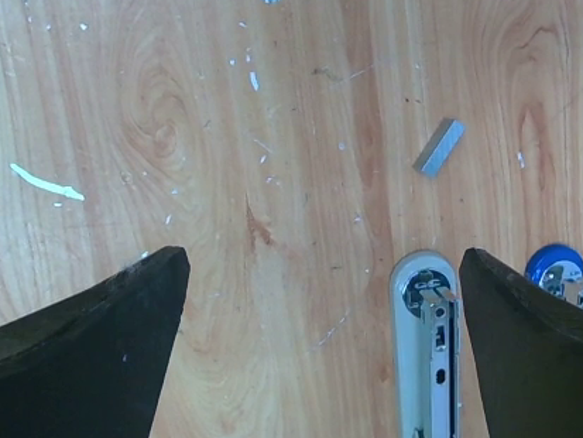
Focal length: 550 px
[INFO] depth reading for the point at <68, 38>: 0.251 m
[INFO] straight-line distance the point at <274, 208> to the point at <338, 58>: 0.082 m
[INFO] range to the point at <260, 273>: 0.290 m
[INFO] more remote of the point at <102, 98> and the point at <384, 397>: The point at <384, 397>
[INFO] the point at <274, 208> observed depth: 0.283 m
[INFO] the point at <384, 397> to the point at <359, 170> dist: 0.134 m
